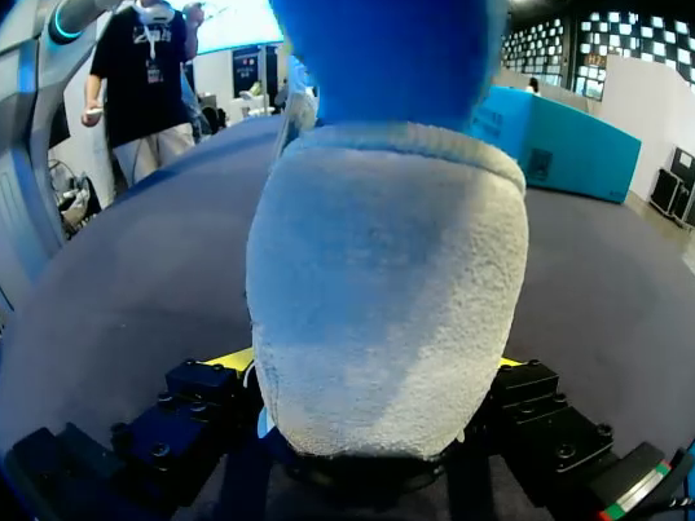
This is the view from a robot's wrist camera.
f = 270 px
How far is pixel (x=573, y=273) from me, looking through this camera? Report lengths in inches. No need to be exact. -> The depth is 7 inches.
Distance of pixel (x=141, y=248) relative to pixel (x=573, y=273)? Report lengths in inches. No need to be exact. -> About 16 inches.
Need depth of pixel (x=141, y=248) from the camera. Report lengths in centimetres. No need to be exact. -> It's 22 centimetres away.
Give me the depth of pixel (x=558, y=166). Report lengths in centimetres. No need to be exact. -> It's about 31 centimetres away.
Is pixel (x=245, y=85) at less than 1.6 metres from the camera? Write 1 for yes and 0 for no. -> 0
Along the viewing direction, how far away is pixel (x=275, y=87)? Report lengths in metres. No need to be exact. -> The camera is 3.66 metres from pixel (x=275, y=87).
